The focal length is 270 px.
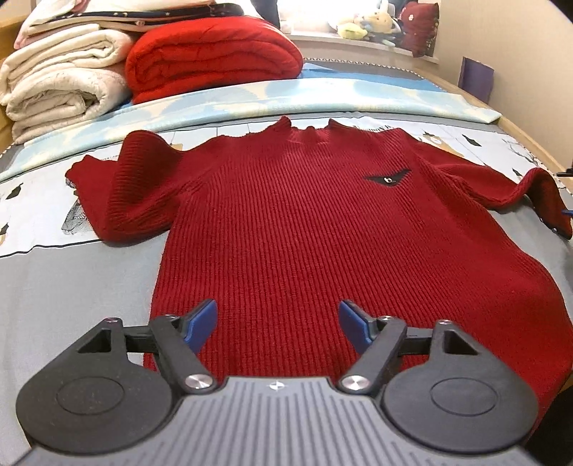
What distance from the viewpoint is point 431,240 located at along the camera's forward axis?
0.30 metres

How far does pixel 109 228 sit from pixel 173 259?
11.0 cm

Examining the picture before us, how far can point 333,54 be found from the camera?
113.0 cm

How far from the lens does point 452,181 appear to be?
36.9 centimetres

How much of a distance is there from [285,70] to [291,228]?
0.68m

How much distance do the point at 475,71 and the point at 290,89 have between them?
113.8 centimetres

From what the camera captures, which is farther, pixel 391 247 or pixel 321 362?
pixel 391 247

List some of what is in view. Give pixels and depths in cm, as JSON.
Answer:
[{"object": "bed", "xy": [90, 273], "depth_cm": 27.2}, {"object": "red blanket", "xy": [215, 61], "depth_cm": 66.9}]

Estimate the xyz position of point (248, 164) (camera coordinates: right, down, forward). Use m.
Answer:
(-0.049, -0.117, 0.408)

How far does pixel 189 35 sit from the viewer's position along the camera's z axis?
0.57 metres

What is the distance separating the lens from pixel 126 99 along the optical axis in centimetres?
71.8

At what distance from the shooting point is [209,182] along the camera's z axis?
1.219ft

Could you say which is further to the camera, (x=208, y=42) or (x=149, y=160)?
(x=208, y=42)

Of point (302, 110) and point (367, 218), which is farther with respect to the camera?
point (302, 110)

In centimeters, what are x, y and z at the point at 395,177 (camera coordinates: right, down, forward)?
(18.5, -9.8, 39.3)

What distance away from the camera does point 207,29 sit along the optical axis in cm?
57.4

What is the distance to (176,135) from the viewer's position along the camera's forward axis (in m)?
0.52

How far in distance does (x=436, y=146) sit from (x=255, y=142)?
0.42 metres
